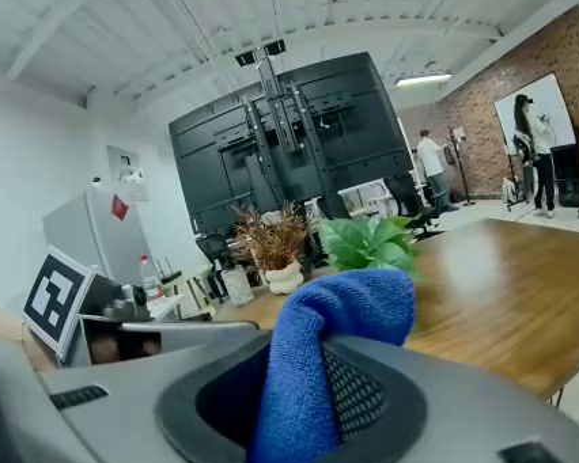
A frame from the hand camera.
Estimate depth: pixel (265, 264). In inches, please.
About 22.3in
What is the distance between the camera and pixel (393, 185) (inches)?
About 88.7in
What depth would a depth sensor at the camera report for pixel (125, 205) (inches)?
About 52.8in
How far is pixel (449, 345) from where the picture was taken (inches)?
About 8.3in
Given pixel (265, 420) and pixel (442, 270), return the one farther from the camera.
Pixel (442, 270)
